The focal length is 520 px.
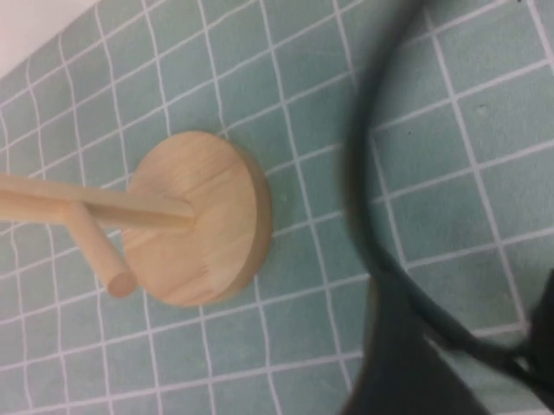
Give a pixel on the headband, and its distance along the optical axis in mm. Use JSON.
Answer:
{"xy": [357, 181], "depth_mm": 312}

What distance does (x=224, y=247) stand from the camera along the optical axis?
0.333 metres

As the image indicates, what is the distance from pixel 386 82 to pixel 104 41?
0.887 ft

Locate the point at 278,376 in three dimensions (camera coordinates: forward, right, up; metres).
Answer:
(0.323, 0.005, -0.101)

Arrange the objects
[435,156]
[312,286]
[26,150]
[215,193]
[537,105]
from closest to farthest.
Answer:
[537,105] < [435,156] < [312,286] < [215,193] < [26,150]

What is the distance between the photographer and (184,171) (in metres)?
0.360

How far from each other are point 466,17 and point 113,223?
222mm

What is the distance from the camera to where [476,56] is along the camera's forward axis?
28.4 centimetres

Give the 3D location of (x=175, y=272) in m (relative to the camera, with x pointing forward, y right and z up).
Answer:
(0.352, -0.064, -0.040)

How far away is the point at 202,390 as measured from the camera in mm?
353

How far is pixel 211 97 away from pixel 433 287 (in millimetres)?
208

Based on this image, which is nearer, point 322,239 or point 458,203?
point 458,203

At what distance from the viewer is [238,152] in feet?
1.114

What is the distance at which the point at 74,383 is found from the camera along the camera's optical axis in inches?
16.58

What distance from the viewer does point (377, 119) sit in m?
0.310

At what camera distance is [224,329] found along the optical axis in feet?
1.147

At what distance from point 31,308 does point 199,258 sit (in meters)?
0.211

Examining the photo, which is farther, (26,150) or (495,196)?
(26,150)
